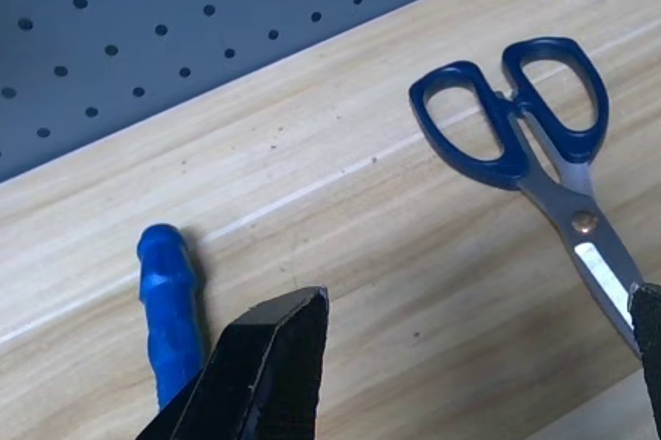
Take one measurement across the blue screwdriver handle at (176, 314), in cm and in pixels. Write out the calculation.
Real size ≈ 1.6 cm
Opposite edges: (146, 317), (195, 313)
Size in the image = √((195 - 146)² + (317 - 313)²) = 49 px
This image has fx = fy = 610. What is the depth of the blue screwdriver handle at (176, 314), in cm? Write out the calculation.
Distance = focal length × real size / size in the image = 610 × 1.6 / 49 = 19.9 cm
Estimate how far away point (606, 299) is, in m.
0.20
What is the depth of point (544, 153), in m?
0.25
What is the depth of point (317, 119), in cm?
28.9
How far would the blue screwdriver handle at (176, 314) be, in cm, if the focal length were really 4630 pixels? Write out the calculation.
Distance = focal length × real size / size in the image = 4630 × 1.6 / 49 = 151.2 cm
